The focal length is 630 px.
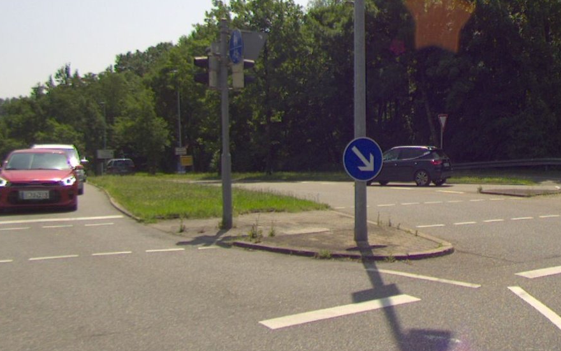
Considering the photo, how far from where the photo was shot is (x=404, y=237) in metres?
8.84

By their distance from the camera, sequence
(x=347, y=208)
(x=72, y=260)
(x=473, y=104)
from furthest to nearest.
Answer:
1. (x=473, y=104)
2. (x=347, y=208)
3. (x=72, y=260)

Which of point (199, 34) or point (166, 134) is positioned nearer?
point (199, 34)

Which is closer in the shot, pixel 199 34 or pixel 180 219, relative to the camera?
pixel 180 219

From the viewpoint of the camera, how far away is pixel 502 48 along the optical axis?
32.1m

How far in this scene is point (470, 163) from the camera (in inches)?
1294

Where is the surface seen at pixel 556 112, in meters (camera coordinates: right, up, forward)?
(14.26, 3.10, 30.80)

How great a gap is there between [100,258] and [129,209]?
6281 mm

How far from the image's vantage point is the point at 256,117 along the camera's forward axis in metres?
48.7

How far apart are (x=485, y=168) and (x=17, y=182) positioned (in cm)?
2327

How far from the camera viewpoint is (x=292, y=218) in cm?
1233

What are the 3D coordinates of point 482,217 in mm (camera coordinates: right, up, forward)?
(3847, -780, 11686)

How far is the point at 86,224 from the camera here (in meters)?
12.7

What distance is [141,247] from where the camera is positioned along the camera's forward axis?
31.2ft

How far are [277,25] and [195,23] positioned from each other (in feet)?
40.9

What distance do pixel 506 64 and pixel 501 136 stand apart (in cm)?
384

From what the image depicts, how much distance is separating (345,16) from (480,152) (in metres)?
10.3

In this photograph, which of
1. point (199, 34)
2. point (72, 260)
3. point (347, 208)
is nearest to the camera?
point (72, 260)

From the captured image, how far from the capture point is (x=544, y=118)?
97.7ft

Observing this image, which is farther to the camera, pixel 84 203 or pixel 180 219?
pixel 84 203

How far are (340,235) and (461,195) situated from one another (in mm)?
9108

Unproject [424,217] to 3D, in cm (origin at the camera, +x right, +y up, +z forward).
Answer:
(272, -78, 1175)

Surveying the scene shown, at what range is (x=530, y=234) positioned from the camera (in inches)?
358
